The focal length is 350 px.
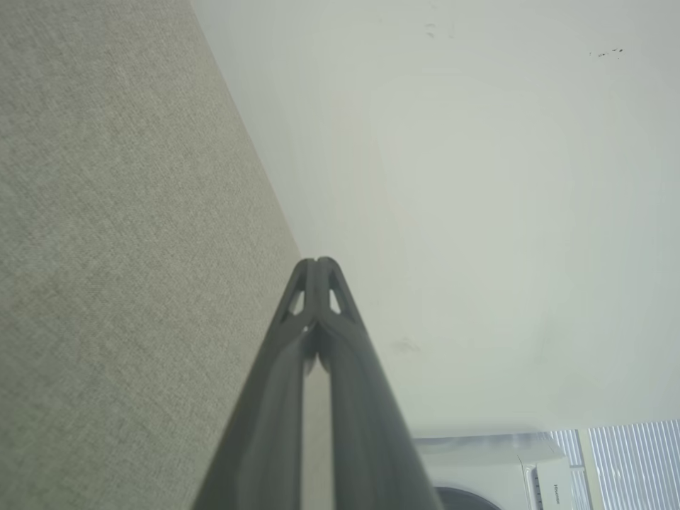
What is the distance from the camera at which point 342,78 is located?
54.6 centimetres

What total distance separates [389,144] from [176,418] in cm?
53.2

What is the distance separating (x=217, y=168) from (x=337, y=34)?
36.6cm

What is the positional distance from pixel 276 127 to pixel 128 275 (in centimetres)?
49.1

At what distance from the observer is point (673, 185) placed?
55.9 cm

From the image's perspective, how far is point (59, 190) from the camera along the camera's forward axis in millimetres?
146

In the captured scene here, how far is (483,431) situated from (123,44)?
127.3cm

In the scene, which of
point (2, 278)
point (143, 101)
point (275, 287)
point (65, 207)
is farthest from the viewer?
point (275, 287)

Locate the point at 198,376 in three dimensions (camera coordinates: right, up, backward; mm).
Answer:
(-89, -76, -217)

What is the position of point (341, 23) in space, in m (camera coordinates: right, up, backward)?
(0.003, 0.346, -0.499)

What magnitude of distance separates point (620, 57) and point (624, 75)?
0.027 m

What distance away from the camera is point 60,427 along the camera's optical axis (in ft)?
0.454

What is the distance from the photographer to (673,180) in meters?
0.555

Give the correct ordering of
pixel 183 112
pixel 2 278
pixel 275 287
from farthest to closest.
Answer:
pixel 275 287, pixel 183 112, pixel 2 278

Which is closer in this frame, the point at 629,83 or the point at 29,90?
the point at 29,90

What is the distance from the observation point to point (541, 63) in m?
0.474

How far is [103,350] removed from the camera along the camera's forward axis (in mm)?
159

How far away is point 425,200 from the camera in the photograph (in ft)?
2.153

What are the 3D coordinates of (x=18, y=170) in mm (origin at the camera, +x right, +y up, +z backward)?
(-130, 34, -131)

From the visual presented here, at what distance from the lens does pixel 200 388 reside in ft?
0.711

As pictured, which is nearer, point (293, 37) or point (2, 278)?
point (2, 278)

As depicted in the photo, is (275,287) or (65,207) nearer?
(65,207)

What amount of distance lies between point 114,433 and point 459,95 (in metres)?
0.569
